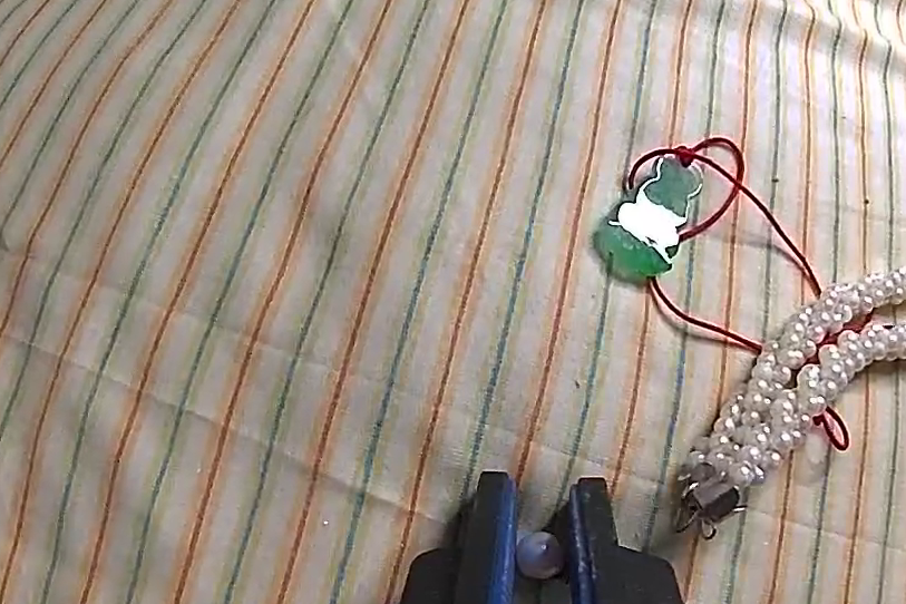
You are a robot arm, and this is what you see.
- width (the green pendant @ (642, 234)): 0.6 in.
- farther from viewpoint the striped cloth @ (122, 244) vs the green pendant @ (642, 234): The green pendant.
